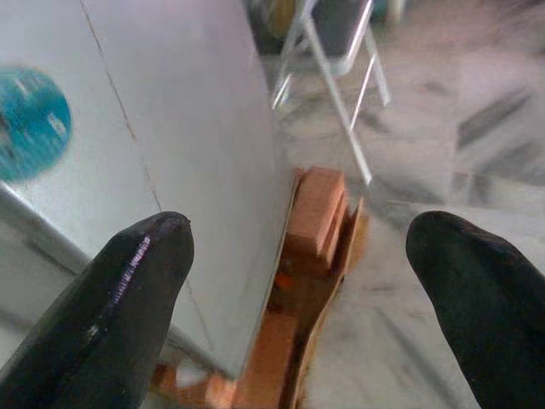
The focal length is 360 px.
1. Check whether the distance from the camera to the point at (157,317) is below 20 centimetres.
Yes.
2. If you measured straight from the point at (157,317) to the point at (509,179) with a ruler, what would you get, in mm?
The distance from the point at (157,317) to the point at (509,179) is 1109 millimetres.
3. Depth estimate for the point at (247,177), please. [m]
The estimated depth of the point at (247,177) from the camera is 0.589 metres.
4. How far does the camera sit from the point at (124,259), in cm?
The point at (124,259) has a depth from the camera of 7.0 centimetres.
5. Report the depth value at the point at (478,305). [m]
From the viewpoint of this photo, the point at (478,305) is 0.072 metres away.
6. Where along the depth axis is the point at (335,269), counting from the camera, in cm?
Relative to the camera, the point at (335,269) sits at a depth of 85.9 centimetres.
